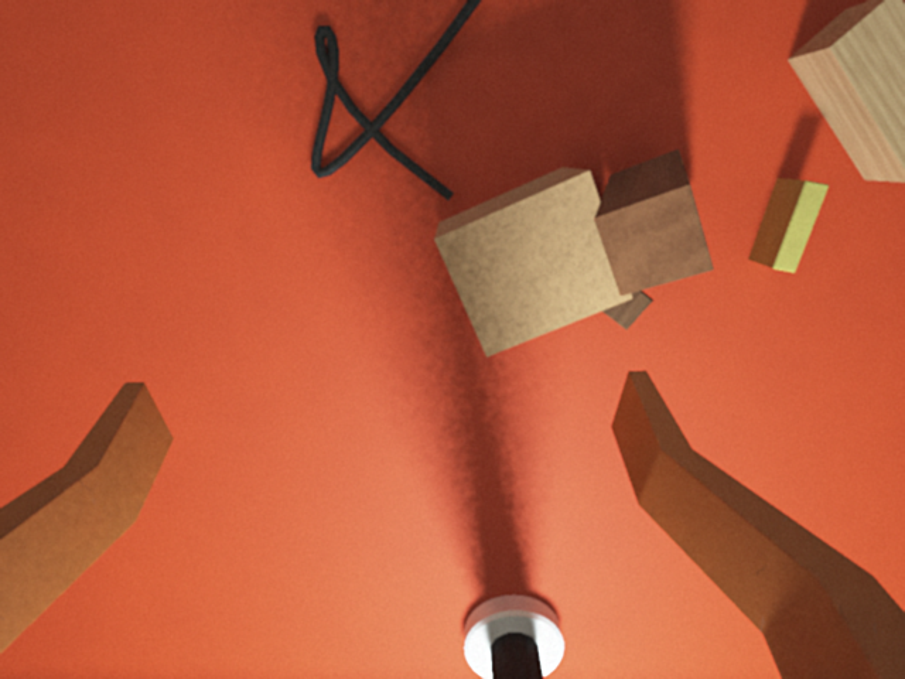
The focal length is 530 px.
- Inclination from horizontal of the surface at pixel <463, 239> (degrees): 0 degrees
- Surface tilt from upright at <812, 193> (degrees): 89 degrees
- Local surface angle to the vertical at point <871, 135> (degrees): 0 degrees
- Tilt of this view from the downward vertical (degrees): 19 degrees
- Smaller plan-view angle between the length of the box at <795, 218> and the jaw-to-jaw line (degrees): 80 degrees
